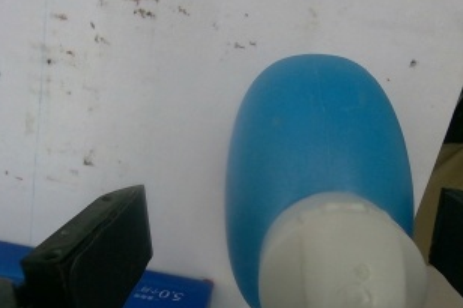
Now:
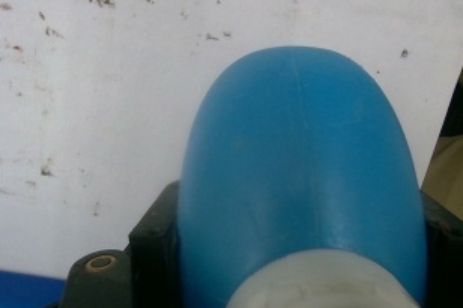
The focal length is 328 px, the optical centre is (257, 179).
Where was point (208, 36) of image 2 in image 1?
[236, 45]
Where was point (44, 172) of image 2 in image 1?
[86, 162]
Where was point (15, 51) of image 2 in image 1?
[68, 56]
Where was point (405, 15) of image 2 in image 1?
[414, 29]
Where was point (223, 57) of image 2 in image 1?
[248, 64]
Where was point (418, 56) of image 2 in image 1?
[426, 66]
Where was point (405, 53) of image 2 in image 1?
[413, 63]
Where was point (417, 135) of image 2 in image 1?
[423, 138]
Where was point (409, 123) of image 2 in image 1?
[417, 127]
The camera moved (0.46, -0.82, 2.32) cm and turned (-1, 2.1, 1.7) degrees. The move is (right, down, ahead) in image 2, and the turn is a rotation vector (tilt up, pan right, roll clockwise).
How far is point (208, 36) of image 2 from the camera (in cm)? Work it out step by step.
Same point in image 1: (236, 45)
Lens distortion: small
Corrected for the turn = (236, 45) rotated by (1, -2.1, -1.7) degrees = (220, 39)
Disparity in x = 220 - 208 = 12 px
Pixels from centre = 220 - 257 = -37 px
Depth = (focal length × move right - pixels from centre × move ahead) / disparity = (328 × 0.46 - (-37) × 2.32) / 12 = (150.88 - (-85.84)) / 12 = 236.72 / 12 = 19.7 cm
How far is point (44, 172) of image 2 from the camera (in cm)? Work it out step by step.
Same point in image 1: (86, 162)
Lens distortion: small
Corrected for the turn = (86, 162) rotated by (1, -2.1, -1.7) degrees = (70, 161)
Disparity in x = 70 - 44 = 26 px
Pixels from centre = 70 - 257 = -187 px
Depth = (focal length × move right - pixels from centre × move ahead) / disparity = (328 × 0.46 - (-187) × 2.32) / 26 = (150.88 - (-433.84)) / 26 = 584.72 / 26 = 22.5 cm
